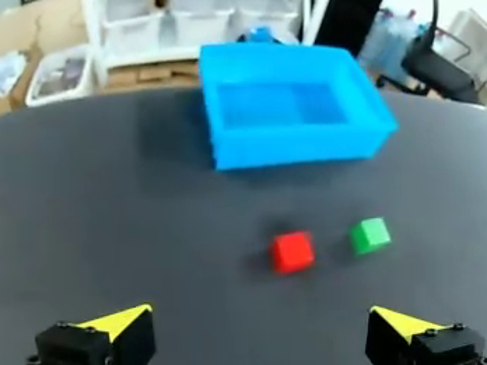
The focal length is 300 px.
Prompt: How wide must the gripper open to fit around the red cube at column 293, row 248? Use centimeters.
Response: 3.9

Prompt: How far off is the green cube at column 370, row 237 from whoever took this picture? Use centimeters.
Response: 30.5

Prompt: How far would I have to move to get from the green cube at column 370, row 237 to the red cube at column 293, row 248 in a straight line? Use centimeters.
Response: 9.1

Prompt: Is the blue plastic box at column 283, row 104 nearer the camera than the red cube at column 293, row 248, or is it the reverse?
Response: red cube

